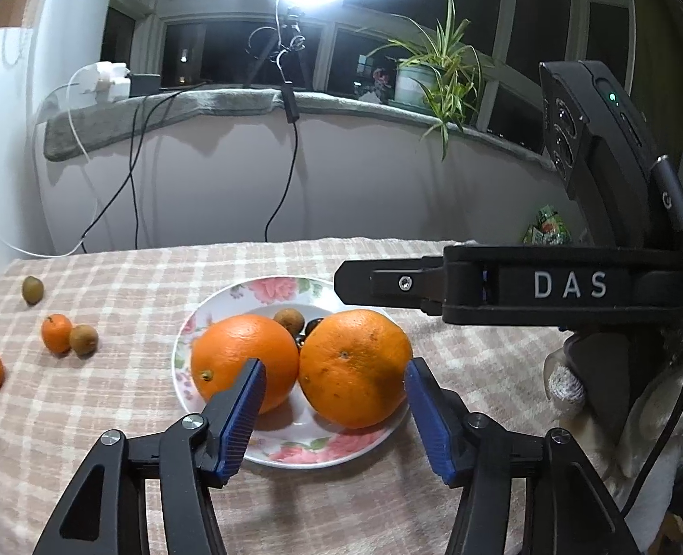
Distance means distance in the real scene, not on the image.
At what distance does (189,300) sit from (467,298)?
0.28 metres

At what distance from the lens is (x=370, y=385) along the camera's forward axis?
15.0cm

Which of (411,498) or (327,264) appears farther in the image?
(327,264)

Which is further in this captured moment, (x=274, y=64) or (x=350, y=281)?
(x=274, y=64)

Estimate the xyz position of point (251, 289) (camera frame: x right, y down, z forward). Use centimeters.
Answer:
(-8.1, 1.0, 25.6)

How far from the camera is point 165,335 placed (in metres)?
0.23

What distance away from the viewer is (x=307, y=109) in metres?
0.41

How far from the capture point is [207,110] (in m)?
0.35

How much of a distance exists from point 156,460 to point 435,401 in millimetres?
88

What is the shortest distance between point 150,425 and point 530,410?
1.042 feet

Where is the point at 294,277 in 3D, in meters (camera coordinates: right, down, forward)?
(-0.044, 0.000, 0.275)

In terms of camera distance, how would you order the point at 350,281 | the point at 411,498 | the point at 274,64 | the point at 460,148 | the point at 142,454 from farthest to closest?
1. the point at 460,148
2. the point at 274,64
3. the point at 411,498
4. the point at 350,281
5. the point at 142,454

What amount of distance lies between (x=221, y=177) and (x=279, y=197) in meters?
0.11

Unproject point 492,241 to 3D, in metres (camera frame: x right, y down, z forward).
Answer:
(0.412, -0.100, 0.730)

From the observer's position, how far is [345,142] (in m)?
0.47

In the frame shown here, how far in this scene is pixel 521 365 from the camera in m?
0.26

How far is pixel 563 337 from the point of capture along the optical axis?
0.31m

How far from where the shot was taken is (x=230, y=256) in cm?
34.2

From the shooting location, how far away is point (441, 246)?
459 millimetres

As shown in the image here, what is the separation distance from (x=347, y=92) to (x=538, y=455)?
126.4cm

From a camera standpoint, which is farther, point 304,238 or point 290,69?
point 304,238

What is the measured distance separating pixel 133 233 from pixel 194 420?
0.51 meters

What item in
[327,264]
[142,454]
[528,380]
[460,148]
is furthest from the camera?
[460,148]
